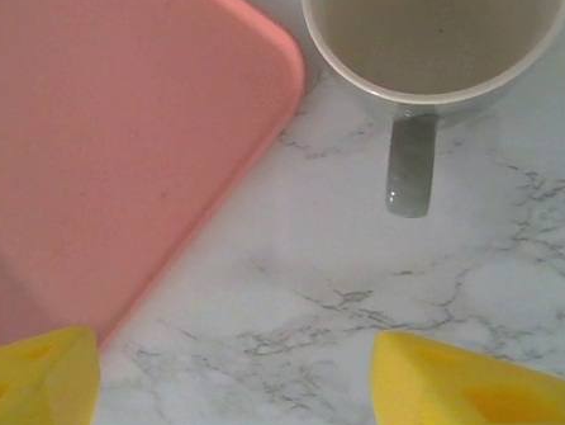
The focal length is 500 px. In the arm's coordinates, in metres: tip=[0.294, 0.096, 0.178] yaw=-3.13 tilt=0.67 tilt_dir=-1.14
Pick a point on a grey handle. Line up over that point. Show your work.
Grey handle: at (411, 169)
Spot straight below the gripper: (338, 289)
Gap right in the image: about 0.035 m
Gap up in the image: about 0.046 m
Image right, in the arm's axes = (cos(yaw), sin(yaw)) = (cos(-3.13), sin(-3.13)) = (-1.000, -0.012)
Image up, in the arm's axes = (-sin(yaw), cos(yaw)) = (0.012, -1.000)
Move = gap right * image right + gap up * image up = 0.035 * (-1.000, -0.012) + 0.046 * (0.012, -1.000) = (-0.034, -0.046) m
Goal = tip + move = (0.294, 0.096) + (-0.034, -0.046) = (0.260, 0.050) m
Length of the move = sqrt((-0.034)^2 + (-0.046)^2) = 0.057 m
Lined up to begin with (within 0.02 m)? 0.057 >= 0.02, so no
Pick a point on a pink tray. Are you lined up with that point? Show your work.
Pink tray: at (77, 94)
Spot straight below the gripper: (338, 289)
Gap right in the image: about -0.154 m
Gap up in the image: about 0.114 m
Image right, in the arm's axes = (cos(yaw), sin(yaw)) = (cos(-3.13), sin(-3.13)) = (-1.000, -0.012)
Image up, in the arm's axes = (-sin(yaw), cos(yaw)) = (0.012, -1.000)
Move = gap right * image right + gap up * image up = -0.154 * (-1.000, -0.012) + 0.114 * (0.012, -1.000) = (0.155, -0.112) m
Goal = tip + move = (0.294, 0.096) + (0.155, -0.112) = (0.449, -0.016) m
Length of the move = sqrt(0.155^2 + (-0.112)^2) = 0.191 m
Lined up (within 0.02 m)? 0.191 >= 0.02, so no
